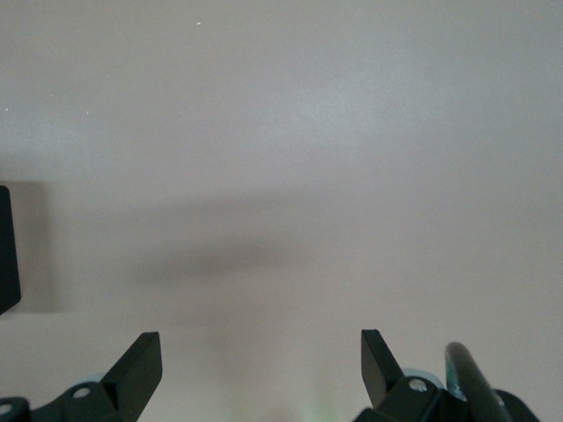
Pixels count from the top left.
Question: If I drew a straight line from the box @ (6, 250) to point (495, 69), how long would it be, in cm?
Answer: 88.9 cm.

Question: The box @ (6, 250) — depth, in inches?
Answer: 23.4 in.

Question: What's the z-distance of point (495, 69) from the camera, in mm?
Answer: 551 mm.

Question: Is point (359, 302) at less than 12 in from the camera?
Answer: Nope.

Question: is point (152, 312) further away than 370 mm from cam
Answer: Yep.

